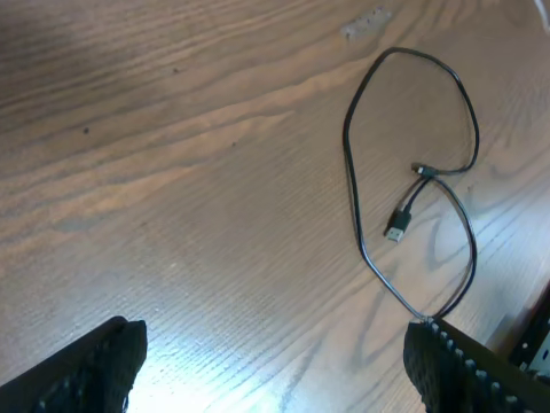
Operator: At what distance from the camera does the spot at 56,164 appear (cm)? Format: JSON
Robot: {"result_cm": 23.9}
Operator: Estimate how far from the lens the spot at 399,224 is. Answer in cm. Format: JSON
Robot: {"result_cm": 37.5}
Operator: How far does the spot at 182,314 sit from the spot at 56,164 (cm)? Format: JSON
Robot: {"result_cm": 13.2}
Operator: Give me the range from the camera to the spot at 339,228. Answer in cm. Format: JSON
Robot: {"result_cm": 34.6}
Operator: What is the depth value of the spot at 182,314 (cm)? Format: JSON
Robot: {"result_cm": 27.0}
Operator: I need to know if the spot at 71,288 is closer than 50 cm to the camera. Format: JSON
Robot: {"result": true}
